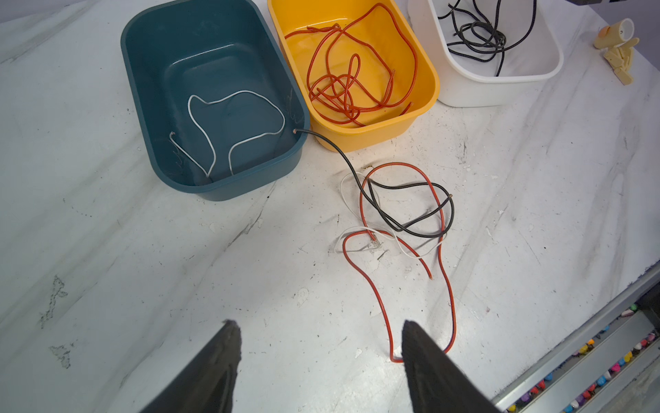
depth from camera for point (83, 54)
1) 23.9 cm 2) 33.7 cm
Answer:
2
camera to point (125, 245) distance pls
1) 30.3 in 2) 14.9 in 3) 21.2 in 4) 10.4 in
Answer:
4
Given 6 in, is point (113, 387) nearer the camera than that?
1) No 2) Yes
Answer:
1
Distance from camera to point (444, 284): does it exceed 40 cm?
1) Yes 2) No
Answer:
2
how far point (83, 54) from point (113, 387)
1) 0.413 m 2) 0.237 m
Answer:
1
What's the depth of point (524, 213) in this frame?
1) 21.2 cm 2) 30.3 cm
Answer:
2
